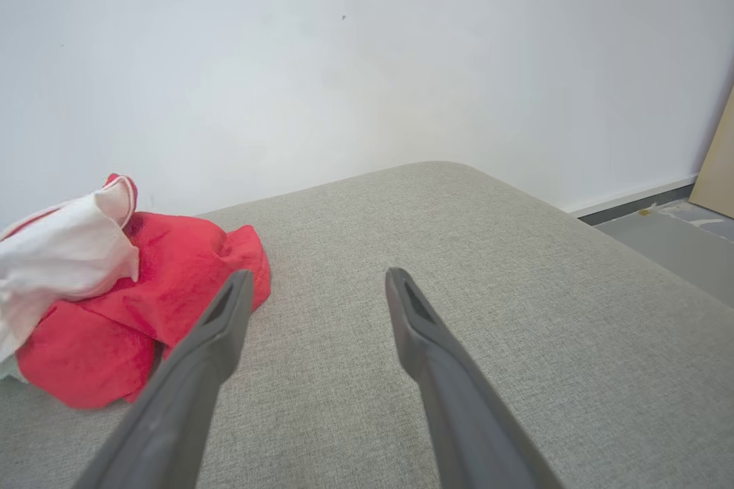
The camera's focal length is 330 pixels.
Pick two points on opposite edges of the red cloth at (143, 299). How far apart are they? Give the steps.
Physical size ~ 18.4 cm
Opposite edges: (32, 383), (237, 229)
Size in pixels = sqrt((237 - 32)**2 + (383 - 229)**2) = 256 px
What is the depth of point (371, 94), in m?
0.569
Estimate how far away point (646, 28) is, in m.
0.607
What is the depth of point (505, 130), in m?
0.653
